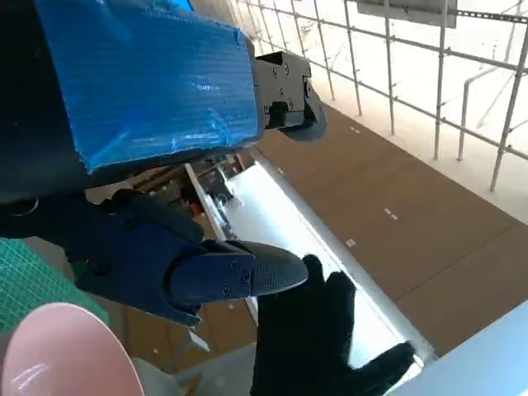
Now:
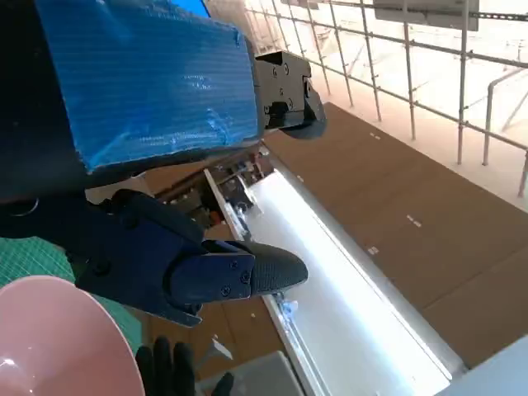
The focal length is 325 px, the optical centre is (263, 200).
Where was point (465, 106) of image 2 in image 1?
[442, 102]
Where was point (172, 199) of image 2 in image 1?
[151, 190]
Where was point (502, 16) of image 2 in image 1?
[479, 15]
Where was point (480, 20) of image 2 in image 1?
[458, 17]
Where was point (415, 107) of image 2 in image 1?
[394, 103]
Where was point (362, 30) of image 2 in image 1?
[345, 24]
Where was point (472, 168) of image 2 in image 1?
[447, 163]
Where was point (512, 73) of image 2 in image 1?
[487, 71]
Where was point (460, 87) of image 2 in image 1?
[438, 83]
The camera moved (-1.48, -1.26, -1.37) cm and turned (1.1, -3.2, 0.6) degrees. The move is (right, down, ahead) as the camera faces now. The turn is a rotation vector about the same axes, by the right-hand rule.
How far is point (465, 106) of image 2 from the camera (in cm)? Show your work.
In image 1: (442, 102)
Lens distortion: small
With the camera's turn undone = (442, 102) rotated by (-1.1, 3.2, -0.6) degrees = (464, 104)
Parallax in y = 104 - 106 = -2 px, too small to triangulate
Depth by eye ≈ 273.6 cm
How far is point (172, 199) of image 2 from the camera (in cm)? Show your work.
In image 1: (151, 190)
Lens distortion: small
With the camera's turn undone = (151, 190) rotated by (-1.1, 3.2, -0.6) degrees = (171, 197)
Parallax in y = 197 - 199 = -2 px, too small to triangulate
Depth by eye ≈ 351.6 cm
